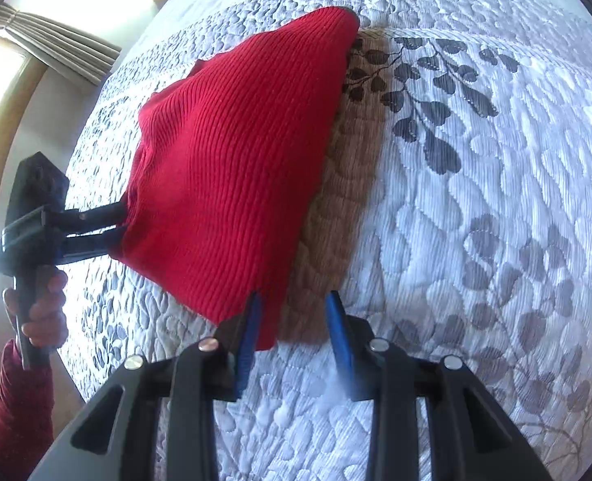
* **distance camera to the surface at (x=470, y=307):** 11 centimetres
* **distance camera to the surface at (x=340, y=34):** 14 centimetres
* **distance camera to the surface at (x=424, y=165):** 13 centimetres
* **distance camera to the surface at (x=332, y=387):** 13 centimetres
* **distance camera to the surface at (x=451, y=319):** 11 centimetres
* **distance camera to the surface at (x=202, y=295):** 16 centimetres
